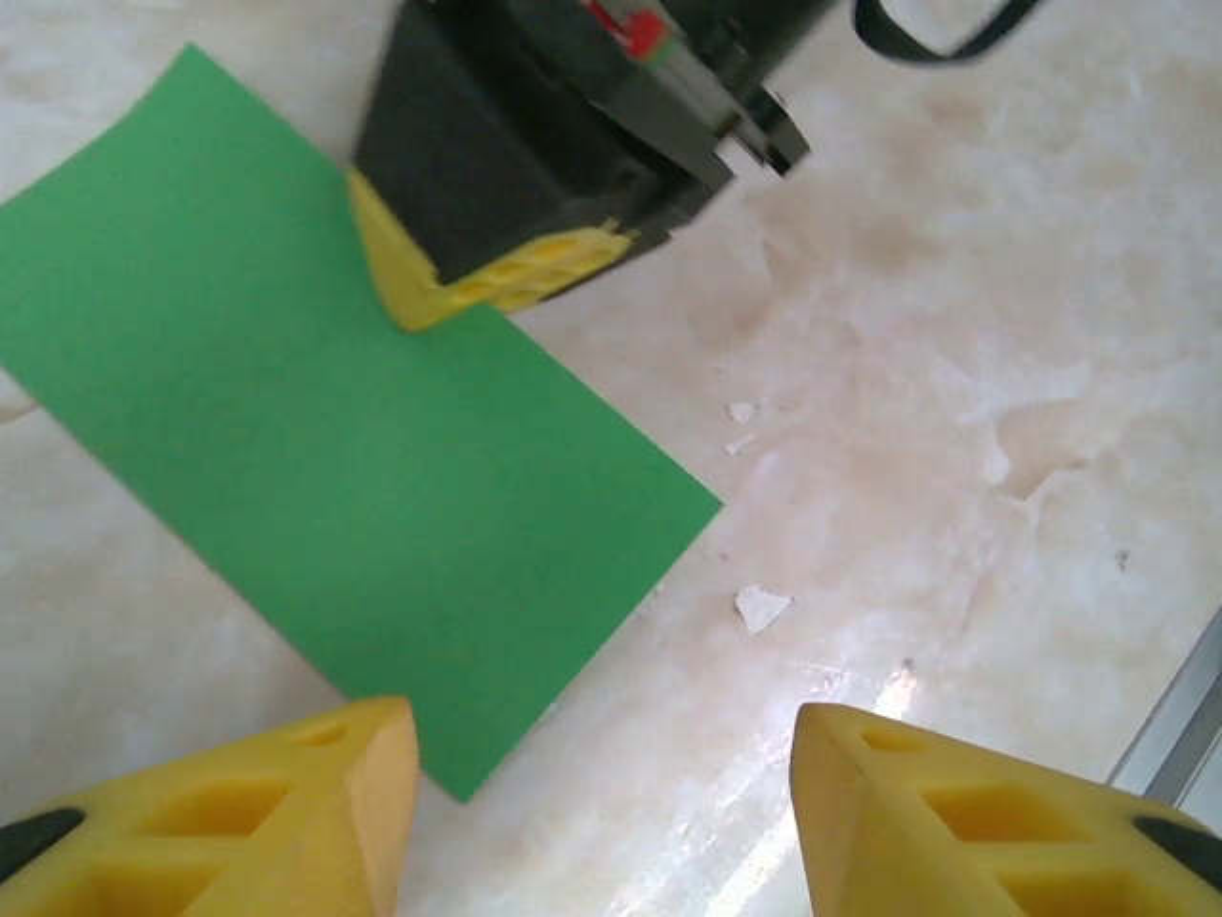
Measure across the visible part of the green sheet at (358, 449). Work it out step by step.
Physical span ≈ 20.0 cm
Endpoints: (47, 178), (591, 653)
Apparent span = √((591 − 47)² + (653 − 178)²) = 722 px
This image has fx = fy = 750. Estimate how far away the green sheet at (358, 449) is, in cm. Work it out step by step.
Depth = focal length × physical span ÷ apparent span = 750 × 20.0 ÷ 722 = 20.8 cm
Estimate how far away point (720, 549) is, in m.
0.210
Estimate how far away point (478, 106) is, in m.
0.145
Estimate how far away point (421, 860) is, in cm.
17.4
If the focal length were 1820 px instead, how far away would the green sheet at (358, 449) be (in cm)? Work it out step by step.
Depth = focal length × physical span ÷ apparent span = 1820 × 20.0 ÷ 722 = 50.4 cm
